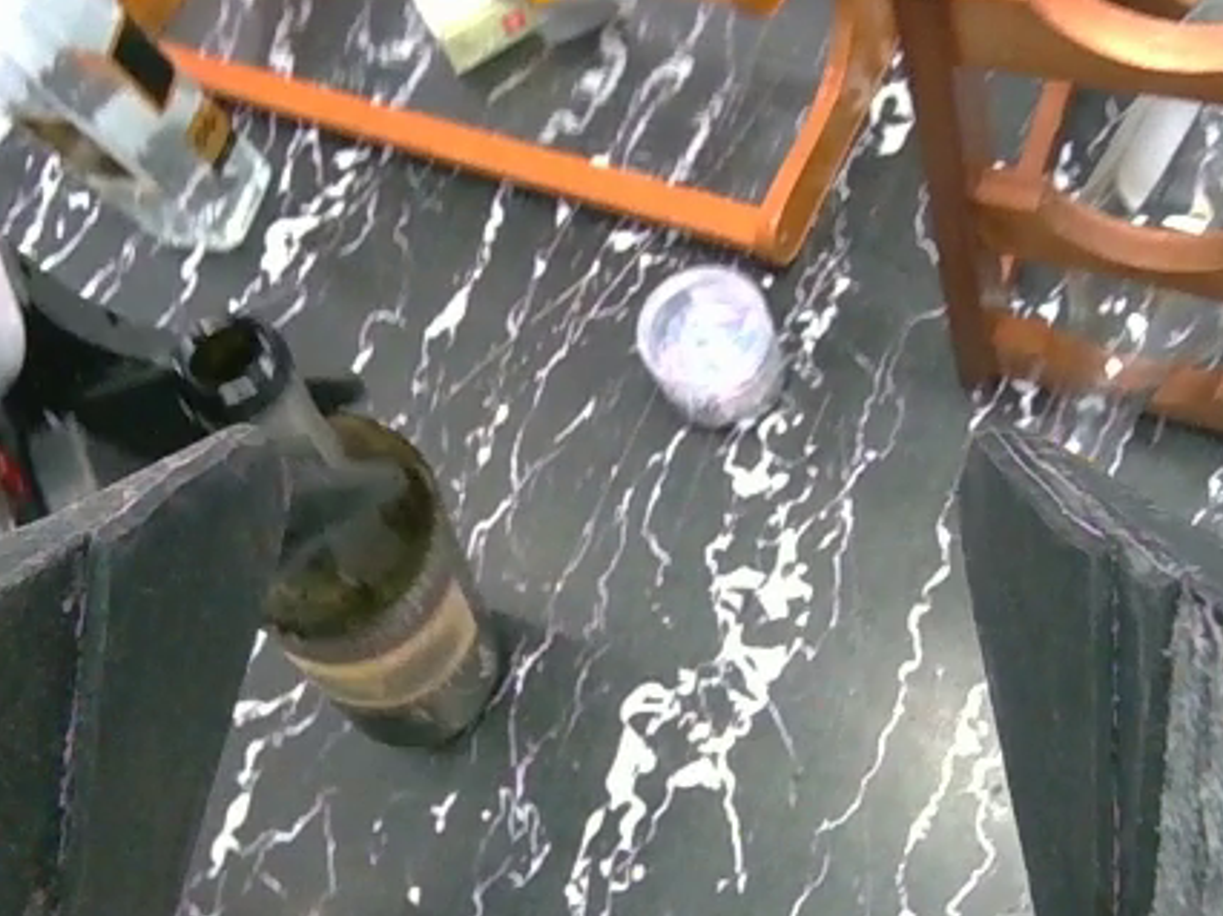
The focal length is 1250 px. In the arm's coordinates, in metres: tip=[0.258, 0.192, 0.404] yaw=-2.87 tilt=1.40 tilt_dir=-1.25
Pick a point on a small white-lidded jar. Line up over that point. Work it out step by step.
Small white-lidded jar: pixel (707, 337)
Spot straight below the gripper: (948, 839)
Gap right in the picture ~ -0.076 m
Gap up in the picture ~ 0.204 m
Picture right, in the arm's axes = (cos(yaw), sin(yaw)) = (cos(-2.87), sin(-2.87)) = (-0.963, -0.268)
Picture up, in the arm's axes = (-sin(yaw), cos(yaw)) = (0.268, -0.963)
Move = gap right * picture right + gap up * picture up = -0.076 * (-0.963, -0.268) + 0.204 * (0.268, -0.963) = (0.128, -0.176) m
Target = tip + move = (0.258, 0.192) + (0.128, -0.176) = (0.386, 0.016) m
Distance to move = sqrt(0.128**2 + (-0.176)**2) = 0.218 m
Already lined up (within 0.02 m)? 0.218 >= 0.02, so no
